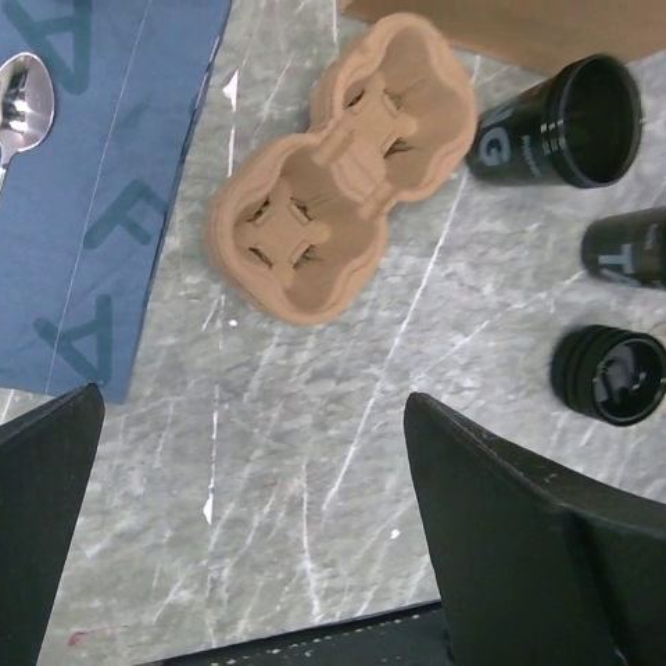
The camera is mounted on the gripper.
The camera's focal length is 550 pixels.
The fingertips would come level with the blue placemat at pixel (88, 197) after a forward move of 8 inches.
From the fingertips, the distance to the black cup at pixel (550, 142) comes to 13 inches.
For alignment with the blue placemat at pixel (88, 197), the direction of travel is left.
